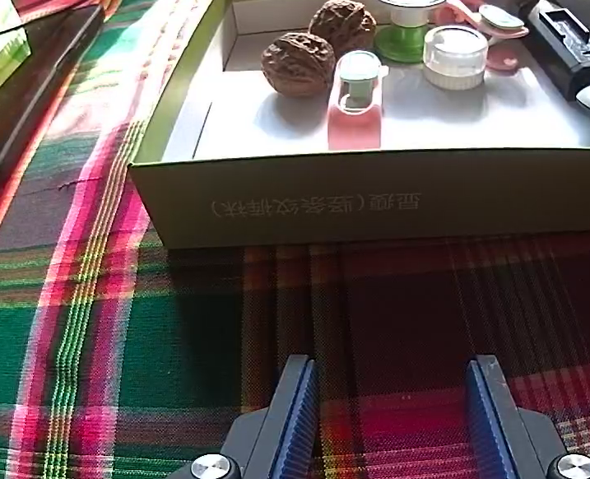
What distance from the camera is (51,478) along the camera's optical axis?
0.121m

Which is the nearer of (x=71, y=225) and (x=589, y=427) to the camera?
(x=589, y=427)

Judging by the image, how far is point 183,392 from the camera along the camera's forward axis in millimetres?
134

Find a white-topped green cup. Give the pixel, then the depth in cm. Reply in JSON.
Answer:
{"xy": [410, 12], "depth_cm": 19.8}

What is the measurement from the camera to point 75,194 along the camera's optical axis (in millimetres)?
194

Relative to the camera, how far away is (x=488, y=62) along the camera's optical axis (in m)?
0.208

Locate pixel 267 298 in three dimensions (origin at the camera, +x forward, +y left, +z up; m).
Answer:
(0.149, 0.008, -0.017)

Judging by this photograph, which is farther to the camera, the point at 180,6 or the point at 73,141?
the point at 180,6

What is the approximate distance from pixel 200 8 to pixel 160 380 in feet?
0.787

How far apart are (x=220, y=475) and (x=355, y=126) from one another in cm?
11.7

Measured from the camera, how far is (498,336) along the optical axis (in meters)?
0.129

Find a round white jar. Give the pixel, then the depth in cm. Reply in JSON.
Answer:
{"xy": [456, 56], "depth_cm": 18.9}

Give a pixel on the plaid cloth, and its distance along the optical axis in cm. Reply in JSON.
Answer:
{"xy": [6, 340], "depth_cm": 15.3}

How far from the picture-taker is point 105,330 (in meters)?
0.150

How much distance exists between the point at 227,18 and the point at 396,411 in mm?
198

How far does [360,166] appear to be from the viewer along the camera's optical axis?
0.130 meters

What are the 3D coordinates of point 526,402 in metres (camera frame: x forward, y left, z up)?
(0.116, -0.058, -0.042)

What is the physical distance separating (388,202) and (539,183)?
0.141ft

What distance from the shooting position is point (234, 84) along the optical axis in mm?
219

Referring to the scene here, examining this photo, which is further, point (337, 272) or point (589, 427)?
point (337, 272)

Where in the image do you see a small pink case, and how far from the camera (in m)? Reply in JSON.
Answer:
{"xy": [357, 102], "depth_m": 0.171}
